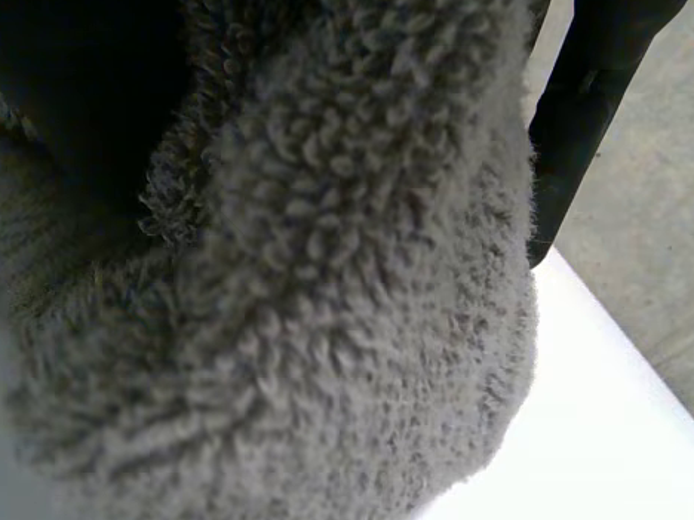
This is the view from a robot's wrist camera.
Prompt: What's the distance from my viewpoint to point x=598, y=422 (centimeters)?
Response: 30.9 cm

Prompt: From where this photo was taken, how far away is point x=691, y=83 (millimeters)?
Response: 606 mm

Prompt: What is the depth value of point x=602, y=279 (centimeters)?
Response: 62.9 cm

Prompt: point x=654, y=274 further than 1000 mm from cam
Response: no

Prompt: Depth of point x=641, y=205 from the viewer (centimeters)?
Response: 61.7 cm

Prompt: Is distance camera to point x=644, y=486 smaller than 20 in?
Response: yes

